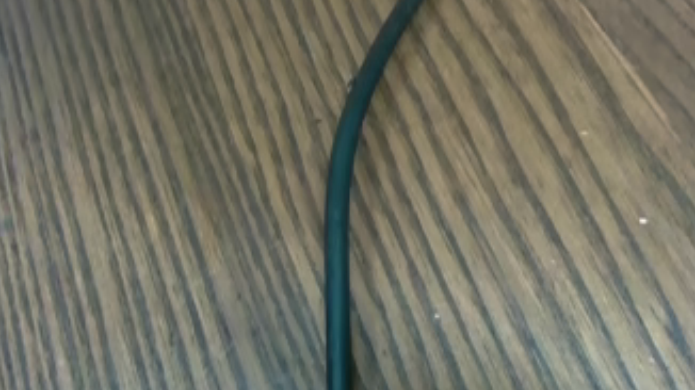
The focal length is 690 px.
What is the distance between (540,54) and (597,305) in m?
0.051

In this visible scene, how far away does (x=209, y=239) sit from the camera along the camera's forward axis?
120 millimetres

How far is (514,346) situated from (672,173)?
0.144ft

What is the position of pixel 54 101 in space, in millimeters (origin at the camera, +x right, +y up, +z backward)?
(-57, 18, -136)

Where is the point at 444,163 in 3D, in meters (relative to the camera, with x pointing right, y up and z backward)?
(0.018, 0.006, -0.125)

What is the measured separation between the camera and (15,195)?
0.414ft

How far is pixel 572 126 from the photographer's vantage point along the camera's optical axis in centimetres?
12.7

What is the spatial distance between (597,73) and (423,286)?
55 millimetres

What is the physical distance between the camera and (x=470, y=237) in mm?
118

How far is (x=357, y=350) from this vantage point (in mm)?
110

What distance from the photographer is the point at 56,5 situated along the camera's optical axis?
0.484ft

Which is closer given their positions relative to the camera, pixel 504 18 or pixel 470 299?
pixel 470 299

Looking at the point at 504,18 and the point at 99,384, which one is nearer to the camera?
the point at 99,384

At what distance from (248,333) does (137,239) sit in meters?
0.027

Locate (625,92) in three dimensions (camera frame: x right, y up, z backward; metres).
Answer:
(0.052, 0.019, -0.130)

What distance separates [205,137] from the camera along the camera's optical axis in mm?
130

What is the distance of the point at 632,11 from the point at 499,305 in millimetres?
69

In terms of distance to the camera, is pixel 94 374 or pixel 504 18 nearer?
pixel 94 374

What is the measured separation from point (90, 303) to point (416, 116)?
6.6cm

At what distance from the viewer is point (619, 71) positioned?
13.3 centimetres

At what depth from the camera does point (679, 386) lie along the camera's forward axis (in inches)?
4.11
